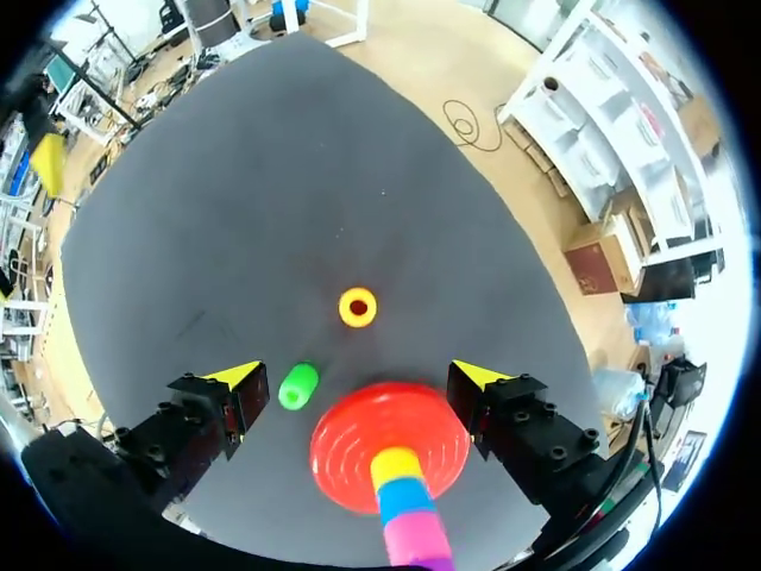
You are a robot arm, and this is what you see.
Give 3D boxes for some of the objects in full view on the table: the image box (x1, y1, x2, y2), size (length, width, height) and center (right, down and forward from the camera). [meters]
1. green plastic cylinder: [278, 363, 319, 410]; [0.030, 0.026, 0.053]; [-0.069, 0.088, 0.204] m

